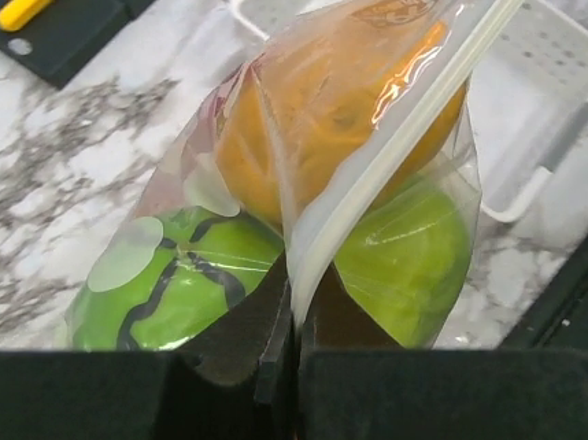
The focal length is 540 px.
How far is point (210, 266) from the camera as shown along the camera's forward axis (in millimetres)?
149

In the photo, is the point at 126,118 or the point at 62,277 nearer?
the point at 62,277

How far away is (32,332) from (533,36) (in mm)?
516

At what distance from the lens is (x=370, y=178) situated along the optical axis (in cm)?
10.2

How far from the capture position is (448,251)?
0.624 feet

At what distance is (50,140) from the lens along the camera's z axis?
0.489m

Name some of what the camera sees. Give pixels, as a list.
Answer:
- zipper [494, 3]

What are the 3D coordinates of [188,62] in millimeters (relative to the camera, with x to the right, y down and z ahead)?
(-101, -152, 518)

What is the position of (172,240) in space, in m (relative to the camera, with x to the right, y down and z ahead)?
(-0.034, 0.006, 0.153)

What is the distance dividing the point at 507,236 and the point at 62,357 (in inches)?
19.65

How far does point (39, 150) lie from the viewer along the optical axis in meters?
0.486

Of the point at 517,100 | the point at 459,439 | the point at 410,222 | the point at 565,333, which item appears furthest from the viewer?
the point at 517,100

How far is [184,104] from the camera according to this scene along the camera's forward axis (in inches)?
19.89

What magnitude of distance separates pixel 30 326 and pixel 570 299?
18.15 inches

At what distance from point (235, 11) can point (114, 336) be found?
355 mm

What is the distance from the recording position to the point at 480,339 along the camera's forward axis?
45.9 cm

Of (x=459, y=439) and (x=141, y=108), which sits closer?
(x=459, y=439)

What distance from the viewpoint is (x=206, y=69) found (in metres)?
0.517
